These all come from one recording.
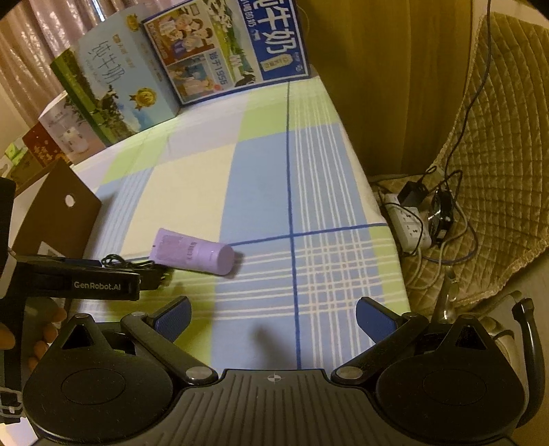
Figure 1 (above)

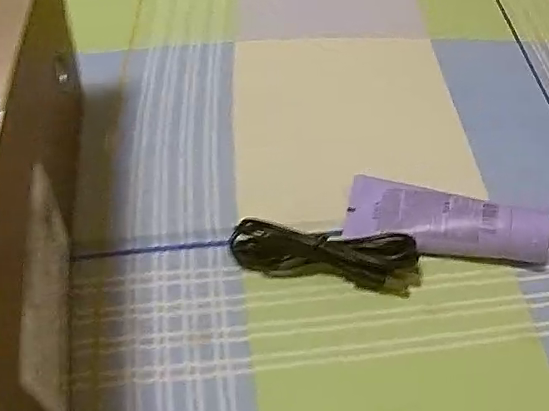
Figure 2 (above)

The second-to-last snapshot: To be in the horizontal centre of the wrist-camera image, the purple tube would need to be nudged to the right.
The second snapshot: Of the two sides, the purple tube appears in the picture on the right.
